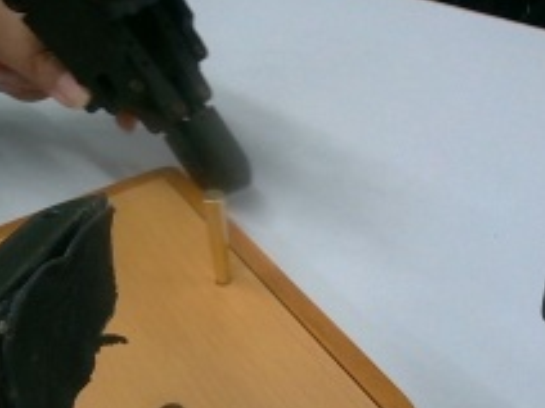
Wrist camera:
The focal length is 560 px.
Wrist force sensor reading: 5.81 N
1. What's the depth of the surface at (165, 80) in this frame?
23.8 centimetres.
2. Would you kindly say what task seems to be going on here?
Someone seems to be bringing a hand-held black tool up to a small upright peg, perhaps to grasp or touch it.
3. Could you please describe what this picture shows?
A hand holds a black device with a rounded tip near a small upright golden peg on a wooden board, with a pale surface behind it and a dark, worn-looking object at the lower left.
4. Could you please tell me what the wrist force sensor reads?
It reads 5.81 N.
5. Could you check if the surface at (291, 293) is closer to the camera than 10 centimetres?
No.
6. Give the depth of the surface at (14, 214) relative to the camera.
28.4 centimetres.
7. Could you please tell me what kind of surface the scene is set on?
The scene is set on a light wooden board with a darker wooden edge, next to a plain whitish surface.
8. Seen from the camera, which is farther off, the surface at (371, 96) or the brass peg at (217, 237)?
The surface at (371, 96).
